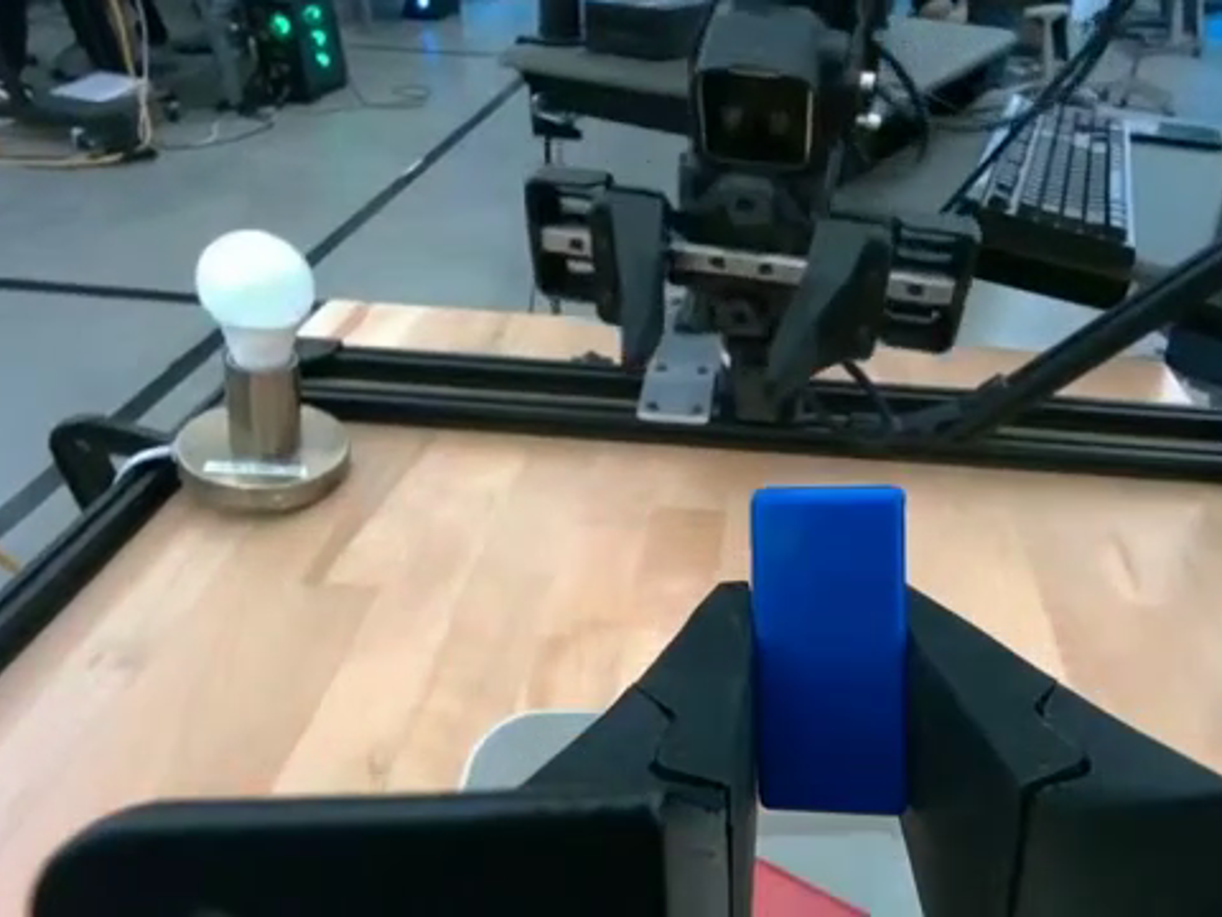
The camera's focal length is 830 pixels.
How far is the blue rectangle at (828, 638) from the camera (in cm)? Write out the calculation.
True size ≈ 3.5 cm
Edge pixels: (828, 490), (828, 811)
Size in pixels = 811 - 490 = 321 px
Distance from the camera = focal length × true size / size in pixels = 830 × 3.5 / 321 = 9.0 cm
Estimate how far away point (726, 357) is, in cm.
59.0
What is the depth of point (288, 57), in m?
4.03
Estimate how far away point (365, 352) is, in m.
0.62
